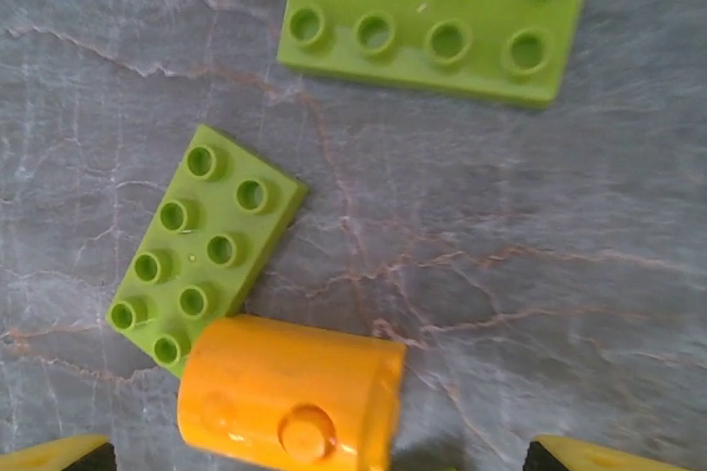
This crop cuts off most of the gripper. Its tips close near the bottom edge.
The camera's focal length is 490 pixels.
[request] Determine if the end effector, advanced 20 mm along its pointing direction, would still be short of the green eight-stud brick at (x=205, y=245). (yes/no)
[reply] Yes
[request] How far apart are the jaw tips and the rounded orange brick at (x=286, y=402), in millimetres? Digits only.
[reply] 16
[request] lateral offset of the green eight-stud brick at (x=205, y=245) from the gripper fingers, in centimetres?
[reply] 2.9 left
